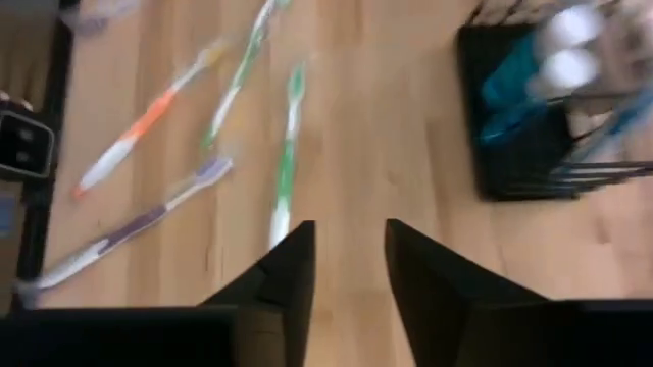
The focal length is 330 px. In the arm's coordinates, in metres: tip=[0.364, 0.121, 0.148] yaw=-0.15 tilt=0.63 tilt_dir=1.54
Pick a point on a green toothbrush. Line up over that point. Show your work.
Green toothbrush: at (287, 153)
Going straight down, the gripper lands at: (355, 257)
Offset right in the picture ≈ -0.055 m
Offset up in the picture ≈ 0.086 m
Picture right, in the arm's axes = (cos(yaw), sin(yaw)) = (cos(-0.15), sin(-0.15)) = (0.989, -0.149)
Picture up, in the arm's axes = (-sin(yaw), cos(yaw)) = (0.149, 0.989)
Move = offset right × picture right + offset up × picture up = -0.055 × (0.989, -0.149) + 0.086 × (0.149, 0.989) = (-0.042, 0.093) m
New position = tip + move = (0.364, 0.121) + (-0.042, 0.093) = (0.322, 0.214) m
Length of the move = √((-0.042)² + 0.093²) = 0.102 m
Lined up before the move (within 0.02 m)? 0.102 ≥ 0.02, so no
